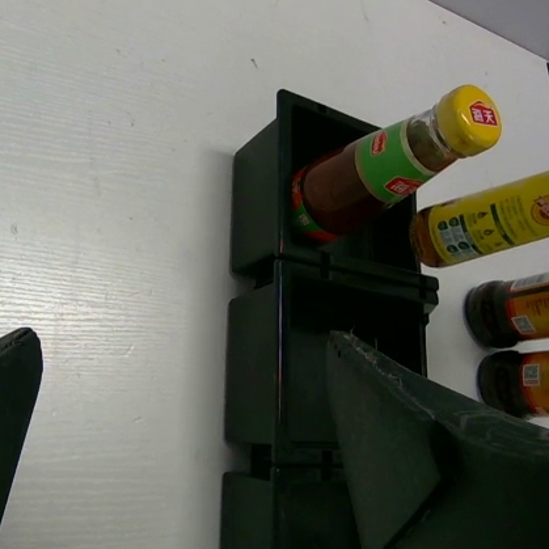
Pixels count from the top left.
Quick check: width of the slim brown bottle at (368, 176)? Answer in cm.
3.9 centimeters
How far does the camera sit from the black three-compartment plastic bin? Answer in cm.
27.6 centimeters
How long is the slim brown bottle at (368, 176) in actual size? Answer in cm.
12.5 centimeters
